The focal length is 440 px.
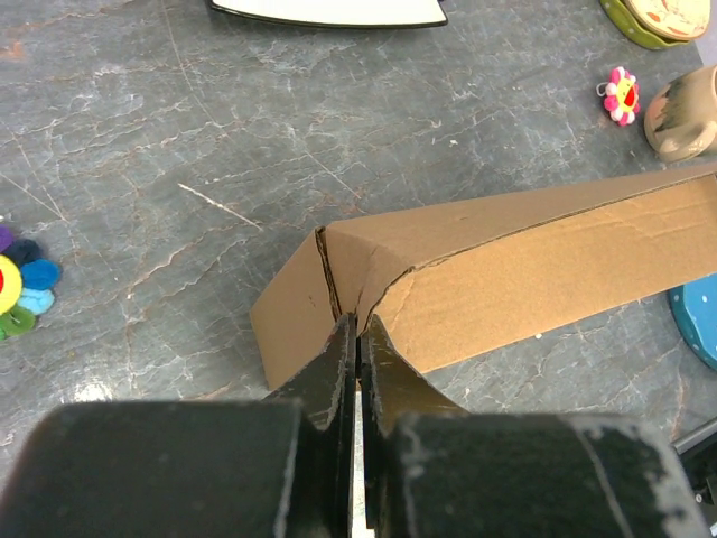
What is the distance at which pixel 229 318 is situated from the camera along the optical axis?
313 millimetres

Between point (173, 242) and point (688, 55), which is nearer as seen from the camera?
point (173, 242)

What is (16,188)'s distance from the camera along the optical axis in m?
0.278

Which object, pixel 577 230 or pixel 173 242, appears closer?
pixel 577 230

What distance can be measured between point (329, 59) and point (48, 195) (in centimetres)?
24.8

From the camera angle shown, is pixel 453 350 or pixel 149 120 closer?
pixel 453 350

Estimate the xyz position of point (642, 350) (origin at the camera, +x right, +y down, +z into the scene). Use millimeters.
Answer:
(303, 87, 473)

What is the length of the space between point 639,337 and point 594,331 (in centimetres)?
6.8

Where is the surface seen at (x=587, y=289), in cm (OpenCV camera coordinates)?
(11.3, 1.0, 22.1)

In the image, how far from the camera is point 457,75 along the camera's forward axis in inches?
17.61

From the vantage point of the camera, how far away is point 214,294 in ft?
1.025

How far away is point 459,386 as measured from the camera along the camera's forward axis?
1.232 feet

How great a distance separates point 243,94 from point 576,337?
384 mm

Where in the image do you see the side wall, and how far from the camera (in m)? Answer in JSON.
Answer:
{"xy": [362, 315], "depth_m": 0.142}

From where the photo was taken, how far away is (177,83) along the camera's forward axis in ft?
1.090

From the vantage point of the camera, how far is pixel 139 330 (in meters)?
0.289

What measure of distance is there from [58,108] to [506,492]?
368mm

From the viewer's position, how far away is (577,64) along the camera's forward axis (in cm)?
53.0
